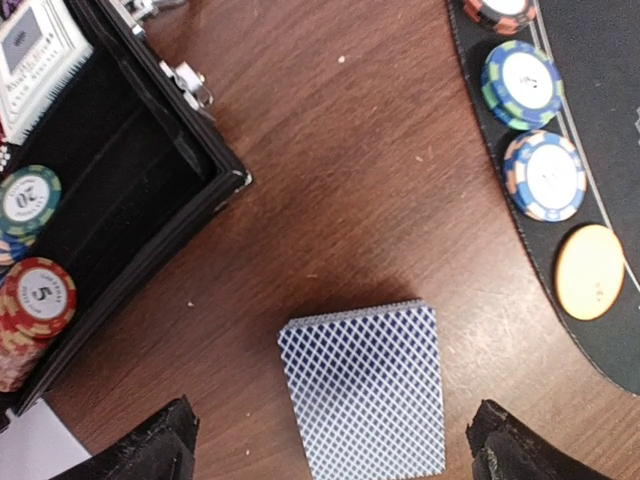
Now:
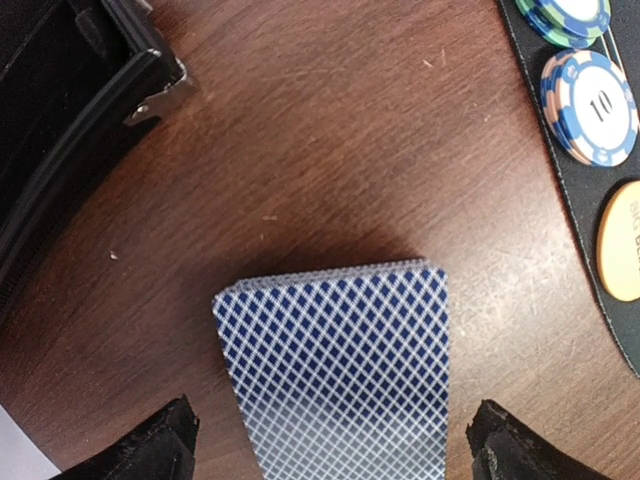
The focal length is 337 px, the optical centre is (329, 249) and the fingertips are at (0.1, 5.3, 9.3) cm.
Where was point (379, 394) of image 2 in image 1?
[392, 394]
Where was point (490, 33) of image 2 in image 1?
[466, 127]
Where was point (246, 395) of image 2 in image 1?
[299, 400]
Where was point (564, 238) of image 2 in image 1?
[527, 276]
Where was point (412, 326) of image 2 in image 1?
[412, 346]
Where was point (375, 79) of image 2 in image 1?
[382, 174]
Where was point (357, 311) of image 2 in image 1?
[375, 337]
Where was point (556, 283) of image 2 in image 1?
[524, 310]
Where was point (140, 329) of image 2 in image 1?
[211, 358]
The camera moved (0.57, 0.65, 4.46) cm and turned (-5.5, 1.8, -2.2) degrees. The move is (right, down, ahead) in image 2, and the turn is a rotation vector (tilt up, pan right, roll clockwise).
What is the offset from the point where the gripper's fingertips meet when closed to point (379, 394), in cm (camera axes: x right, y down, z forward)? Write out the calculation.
Match in image 1: (392, 394)
Lens distortion: too large to triangulate
Depth ~ 8.9 cm
Right of the camera ~ 1.4 cm
Down from the camera ~ 4.1 cm
From the fingertips = (right, down, depth) - fingertips = (1.4, 4.1, 8.9) - (0.1, 5.3, 9.3) = (1.3, -1.2, -0.4) cm
Between the fingers? maybe
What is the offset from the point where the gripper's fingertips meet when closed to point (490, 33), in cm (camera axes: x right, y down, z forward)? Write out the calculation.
Match in image 1: (466, 127)
Lens distortion: too large to triangulate
Depth ~ 8.7 cm
Right of the camera ~ 5.4 cm
Down from the camera ~ -7.2 cm
From the fingertips = (right, down, depth) - fingertips = (5.4, -7.2, 8.7) - (0.1, 5.3, 9.3) = (5.3, -12.5, -0.6) cm
Between the fingers? no
